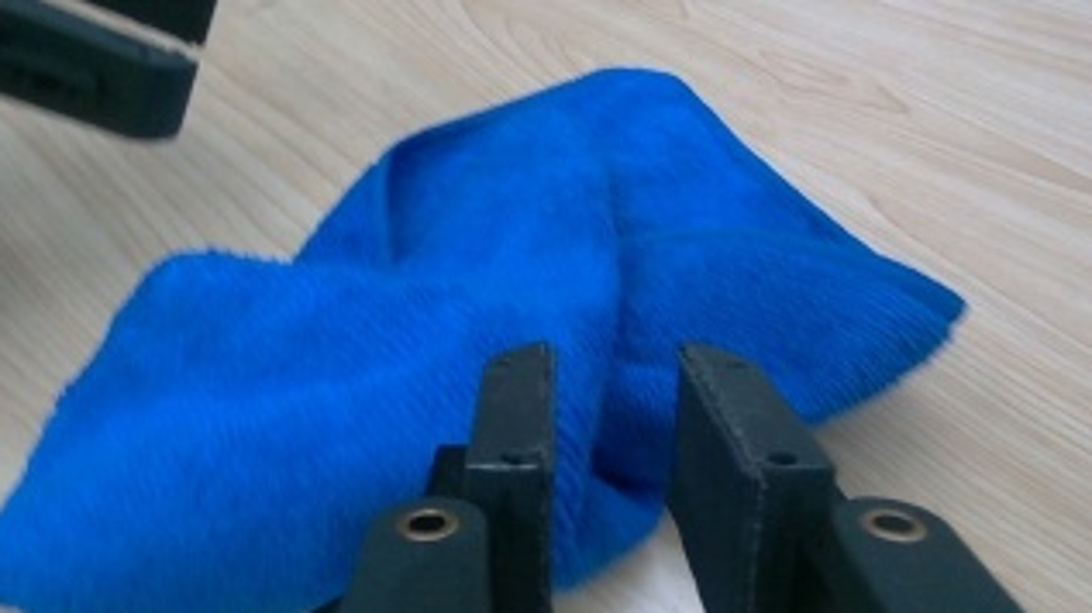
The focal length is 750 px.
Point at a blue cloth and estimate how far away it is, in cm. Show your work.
Pixel: (573, 222)
Edge pixels: (5, 605), (806, 204)
Span in the image = √((806 − 5)² + (605 − 204)²) = 896 px
True span ≈ 20.6 cm
Depth = focal length × true span ÷ span in the image = 750 × 20.6 ÷ 896 = 17.2 cm
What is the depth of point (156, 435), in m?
0.140
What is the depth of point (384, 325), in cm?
14.3
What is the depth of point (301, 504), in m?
0.120
